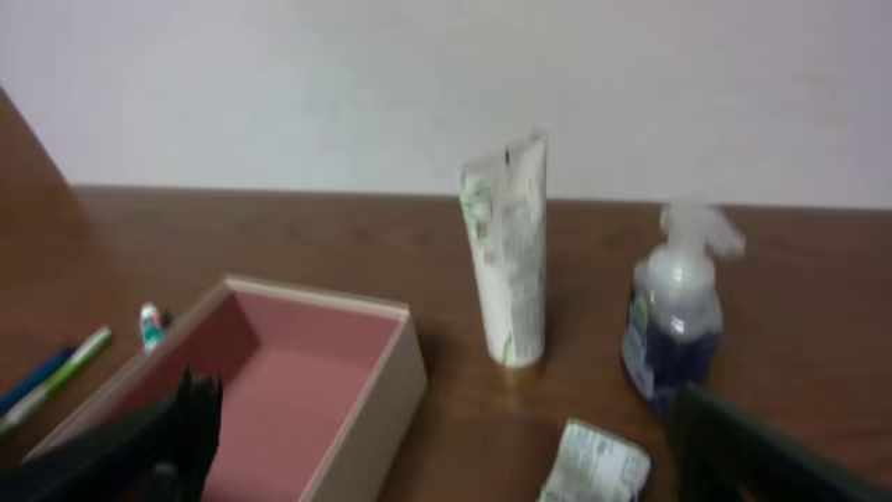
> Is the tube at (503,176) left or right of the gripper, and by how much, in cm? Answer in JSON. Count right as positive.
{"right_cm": 3.8}
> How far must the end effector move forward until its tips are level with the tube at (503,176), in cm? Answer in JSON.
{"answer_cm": 20.8}
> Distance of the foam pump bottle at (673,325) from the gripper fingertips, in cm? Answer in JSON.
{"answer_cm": 25.2}
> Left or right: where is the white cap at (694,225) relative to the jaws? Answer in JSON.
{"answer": "right"}
